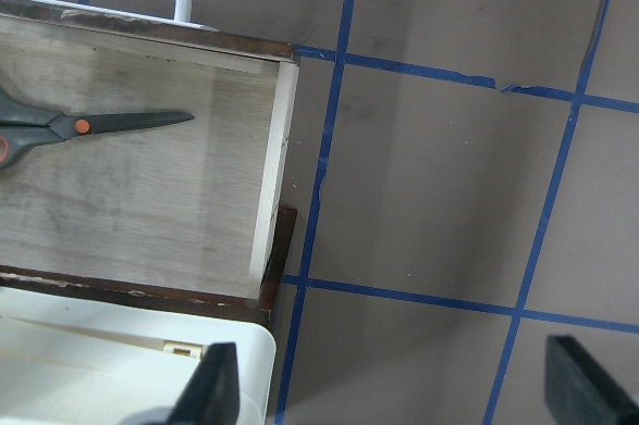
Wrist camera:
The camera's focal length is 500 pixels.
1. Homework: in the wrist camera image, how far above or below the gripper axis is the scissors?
The scissors is 2.6 inches up.
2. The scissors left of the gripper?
Yes
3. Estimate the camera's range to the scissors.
Around 14.2 inches.
